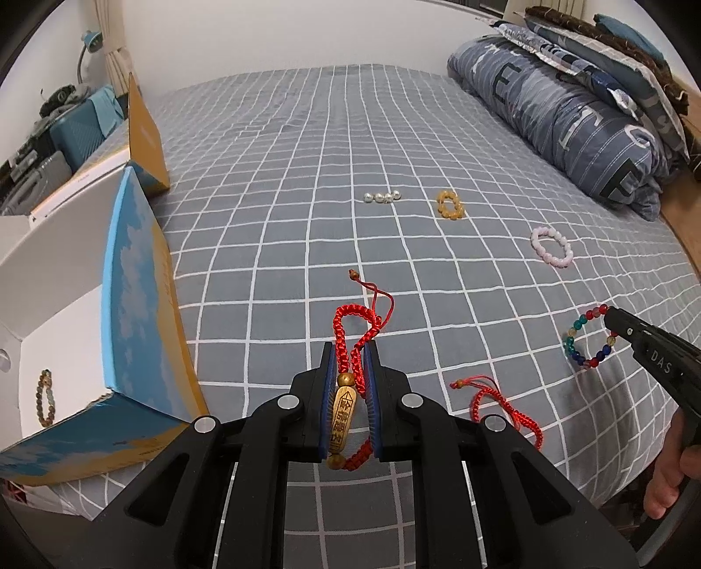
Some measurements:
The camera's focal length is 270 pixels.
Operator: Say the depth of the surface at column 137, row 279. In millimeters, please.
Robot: About 142 mm from the camera.
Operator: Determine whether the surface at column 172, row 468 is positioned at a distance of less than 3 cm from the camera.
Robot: nope
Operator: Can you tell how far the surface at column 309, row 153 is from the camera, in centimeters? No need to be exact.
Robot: Depth: 42 cm.
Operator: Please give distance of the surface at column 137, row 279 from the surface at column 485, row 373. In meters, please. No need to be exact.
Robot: It's about 0.27 m.
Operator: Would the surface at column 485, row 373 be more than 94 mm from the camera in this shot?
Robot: yep
